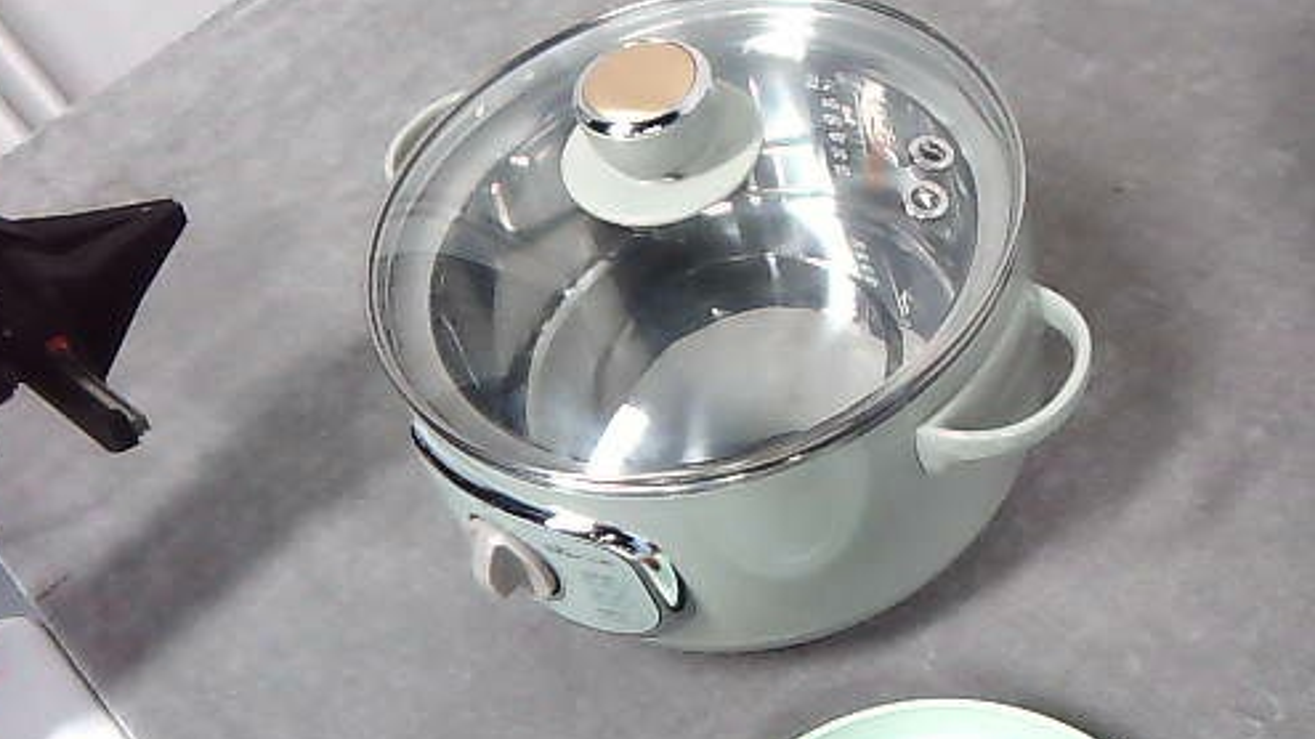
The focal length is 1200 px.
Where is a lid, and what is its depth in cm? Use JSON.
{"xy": [684, 269], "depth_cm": 54.8}
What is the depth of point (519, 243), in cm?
50.5
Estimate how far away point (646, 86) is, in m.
0.388
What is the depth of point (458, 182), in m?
0.478
